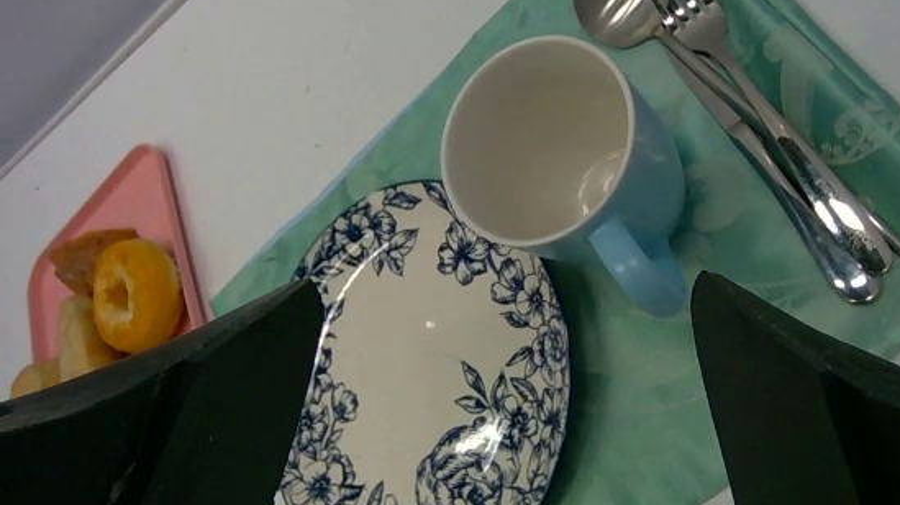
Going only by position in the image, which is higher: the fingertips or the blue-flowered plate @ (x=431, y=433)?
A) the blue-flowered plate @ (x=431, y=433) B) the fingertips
B
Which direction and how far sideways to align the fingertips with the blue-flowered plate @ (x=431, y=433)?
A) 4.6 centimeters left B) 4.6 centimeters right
A
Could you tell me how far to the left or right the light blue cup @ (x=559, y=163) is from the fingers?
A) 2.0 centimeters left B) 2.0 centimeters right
B
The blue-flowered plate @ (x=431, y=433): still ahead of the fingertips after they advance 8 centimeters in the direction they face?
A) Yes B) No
B
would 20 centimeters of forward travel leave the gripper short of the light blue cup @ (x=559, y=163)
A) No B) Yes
A
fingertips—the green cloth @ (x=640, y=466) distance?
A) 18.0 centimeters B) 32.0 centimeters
A
